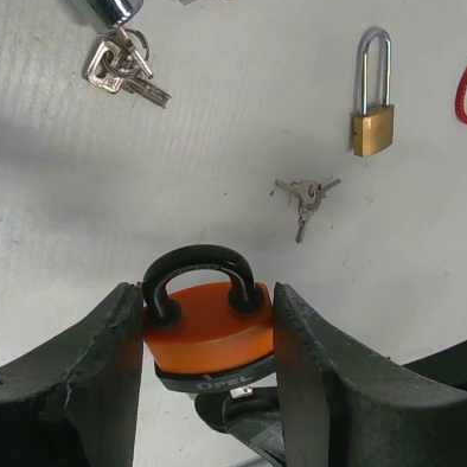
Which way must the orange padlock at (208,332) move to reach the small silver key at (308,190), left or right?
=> Right.
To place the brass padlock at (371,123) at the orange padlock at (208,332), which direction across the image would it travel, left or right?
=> Left.
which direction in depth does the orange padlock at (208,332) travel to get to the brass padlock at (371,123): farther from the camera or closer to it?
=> Farther.
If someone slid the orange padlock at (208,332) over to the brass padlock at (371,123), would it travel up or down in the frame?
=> Up.
